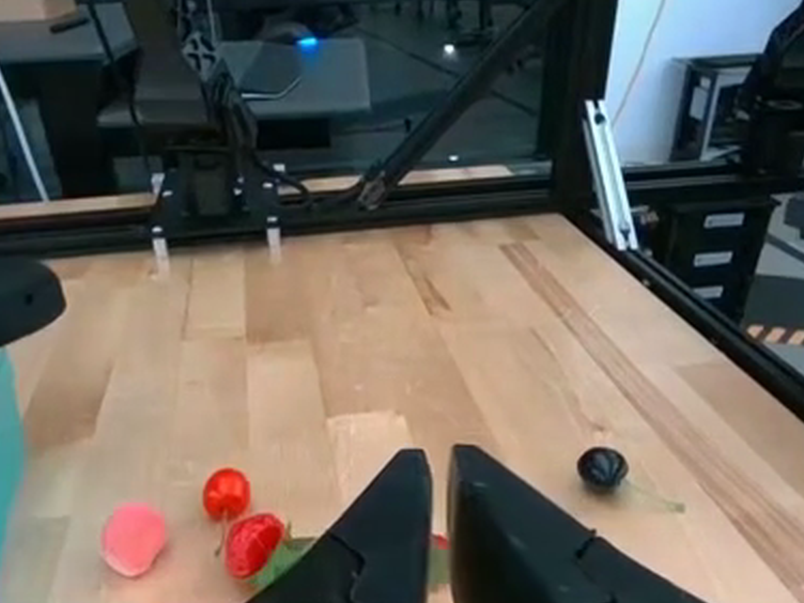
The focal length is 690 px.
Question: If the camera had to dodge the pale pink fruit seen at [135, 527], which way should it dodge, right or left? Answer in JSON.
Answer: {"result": "right"}

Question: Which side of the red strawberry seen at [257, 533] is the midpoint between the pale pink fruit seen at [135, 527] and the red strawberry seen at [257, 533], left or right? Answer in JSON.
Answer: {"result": "left"}

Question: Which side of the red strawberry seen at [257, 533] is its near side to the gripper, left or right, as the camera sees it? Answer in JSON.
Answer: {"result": "right"}

